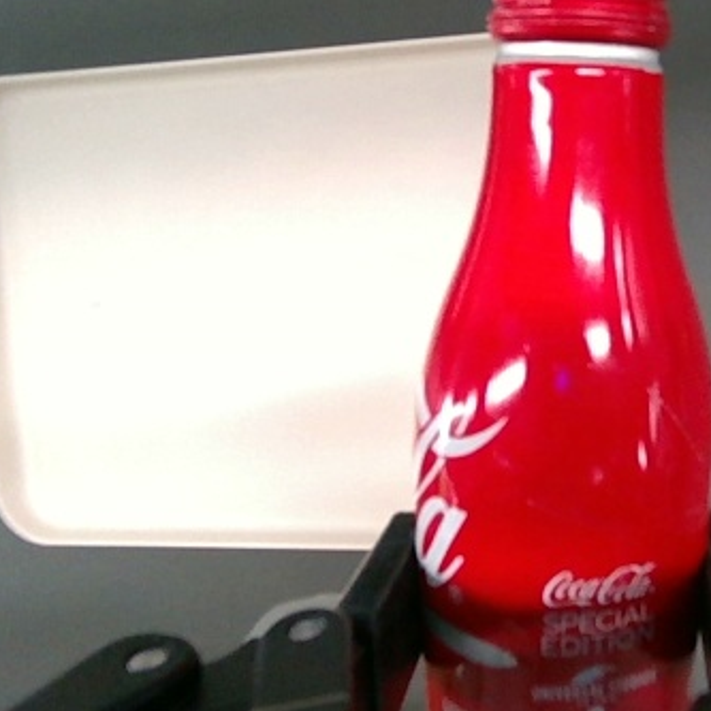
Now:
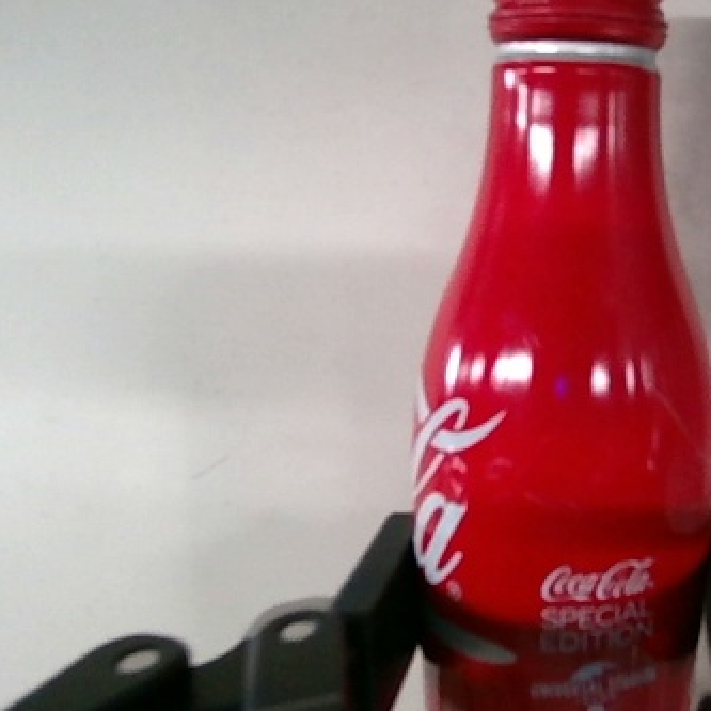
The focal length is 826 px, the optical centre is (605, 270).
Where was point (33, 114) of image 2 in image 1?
[246, 185]
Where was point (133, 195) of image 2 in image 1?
[299, 212]
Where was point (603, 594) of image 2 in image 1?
moved
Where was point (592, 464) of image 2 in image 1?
moved
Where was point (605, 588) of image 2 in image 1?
moved
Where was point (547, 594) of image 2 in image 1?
moved
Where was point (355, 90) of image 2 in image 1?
[391, 148]
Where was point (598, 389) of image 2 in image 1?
moved
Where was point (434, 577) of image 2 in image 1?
moved
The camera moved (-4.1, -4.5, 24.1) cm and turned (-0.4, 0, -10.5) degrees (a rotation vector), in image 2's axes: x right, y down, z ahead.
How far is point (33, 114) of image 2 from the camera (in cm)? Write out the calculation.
Match in image 1: (246, 185)
Lens distortion: too large to triangulate
Estimated depth ~ 20.0 cm
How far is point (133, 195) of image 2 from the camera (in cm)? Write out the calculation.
Match in image 1: (299, 212)
Lens distortion: small
With the camera's turn undone = (299, 212) rotated by (0.4, 0, 10.5) degrees = (315, 151)
Disparity in x = 315 - 133 = 182 px
Pixels from centre = 315 - 605 = -290 px
Depth = (focal length * move right - pixels from centre * move ahead) / disparity = (826 * (-4.1) - (-290) * 24.1) / 182 = (-3386.6 - (-6989)) / 182 = 3602.4 / 182 = 19.8 cm
